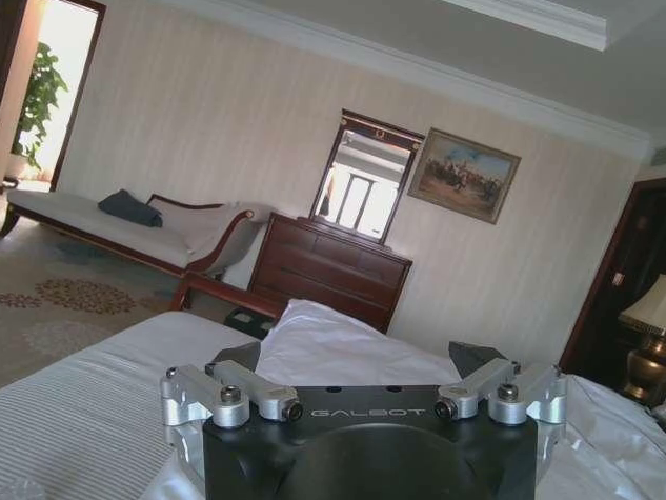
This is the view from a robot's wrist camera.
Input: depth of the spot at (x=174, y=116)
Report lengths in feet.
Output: 12.1 ft
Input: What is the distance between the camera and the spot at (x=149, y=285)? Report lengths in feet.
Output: 10.4 ft
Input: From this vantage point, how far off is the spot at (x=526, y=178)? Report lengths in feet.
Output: 11.5 ft
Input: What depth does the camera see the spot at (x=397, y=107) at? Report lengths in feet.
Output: 11.7 ft
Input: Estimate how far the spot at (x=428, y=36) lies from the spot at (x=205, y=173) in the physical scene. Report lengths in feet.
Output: 7.0 ft
